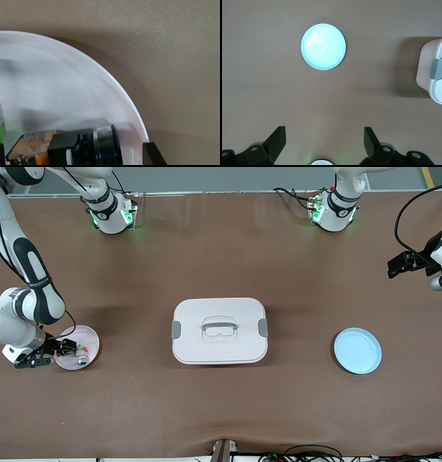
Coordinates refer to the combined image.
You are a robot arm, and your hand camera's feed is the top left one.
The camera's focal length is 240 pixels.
The camera sees the point at x=46, y=155 at a depth of 14.2 centimetres.
Comparing the point at x=200, y=127 with the orange switch at x=65, y=162, the nearer to the camera is the orange switch at x=65, y=162.
The scene depth at the point at x=50, y=74 is 16.3 centimetres.
The picture puts the point at x=85, y=68 at a depth of 16.0 centimetres.
